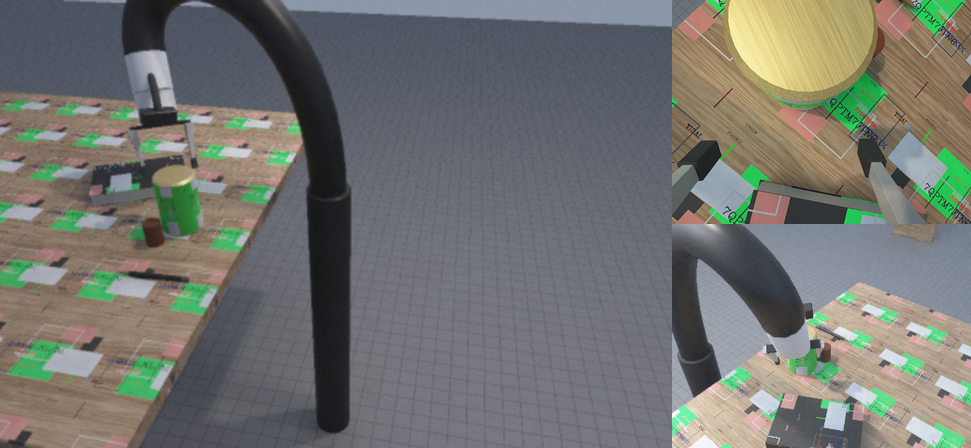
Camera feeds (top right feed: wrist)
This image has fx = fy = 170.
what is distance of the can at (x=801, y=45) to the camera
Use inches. About 3.0 in.
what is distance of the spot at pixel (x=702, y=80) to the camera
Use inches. About 6.8 in.
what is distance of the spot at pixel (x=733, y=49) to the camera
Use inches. About 2.9 in.
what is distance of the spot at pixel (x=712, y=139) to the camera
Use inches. About 6.8 in.
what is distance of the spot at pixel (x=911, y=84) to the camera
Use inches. About 8.0 in.
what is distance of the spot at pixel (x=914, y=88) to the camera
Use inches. About 8.0 in.
